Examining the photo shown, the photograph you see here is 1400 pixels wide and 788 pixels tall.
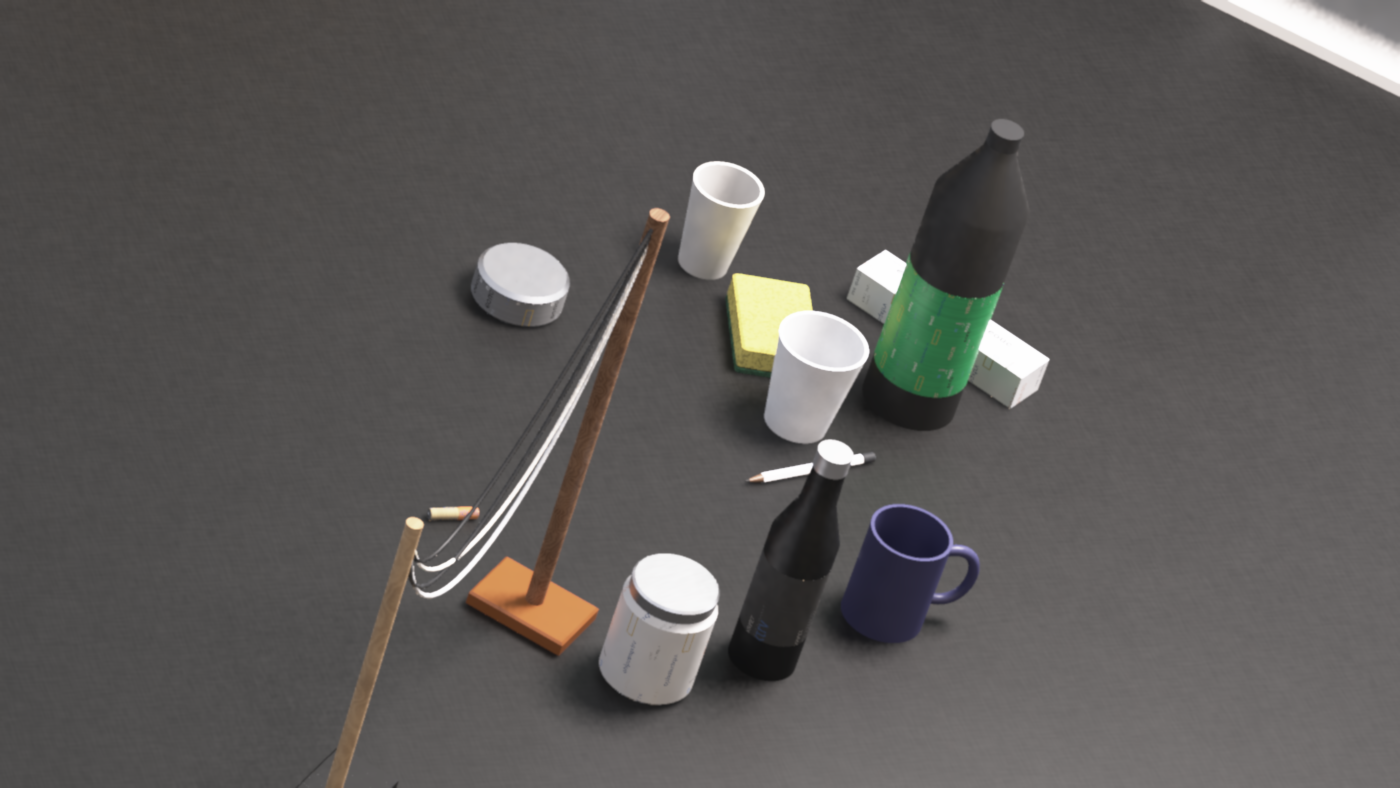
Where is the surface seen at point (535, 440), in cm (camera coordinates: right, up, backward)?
(-13.2, -3.7, -465.8)

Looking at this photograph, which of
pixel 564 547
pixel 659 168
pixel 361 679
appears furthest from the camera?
pixel 659 168

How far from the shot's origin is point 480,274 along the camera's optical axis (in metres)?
5.210

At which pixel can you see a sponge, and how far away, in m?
(760, 319), 5.270 m

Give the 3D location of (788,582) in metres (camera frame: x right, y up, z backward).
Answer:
(0.074, -0.157, -4.857)

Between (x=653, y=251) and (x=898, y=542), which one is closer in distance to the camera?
(x=653, y=251)

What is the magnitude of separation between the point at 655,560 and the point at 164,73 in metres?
0.828

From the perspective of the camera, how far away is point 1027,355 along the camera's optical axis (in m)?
5.321

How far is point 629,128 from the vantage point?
5.503 m

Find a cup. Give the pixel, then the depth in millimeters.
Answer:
(717, 218), 5295 millimeters

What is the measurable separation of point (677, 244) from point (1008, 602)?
0.518 meters

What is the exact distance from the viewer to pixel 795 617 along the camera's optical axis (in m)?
4.881

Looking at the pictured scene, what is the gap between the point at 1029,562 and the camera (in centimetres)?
514.6

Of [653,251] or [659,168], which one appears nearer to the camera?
[653,251]

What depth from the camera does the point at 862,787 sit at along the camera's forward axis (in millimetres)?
4849

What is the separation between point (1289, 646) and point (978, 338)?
390mm

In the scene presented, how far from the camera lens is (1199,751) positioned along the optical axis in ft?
16.413

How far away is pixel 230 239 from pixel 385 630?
77.2 centimetres

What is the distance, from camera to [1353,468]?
5384 mm
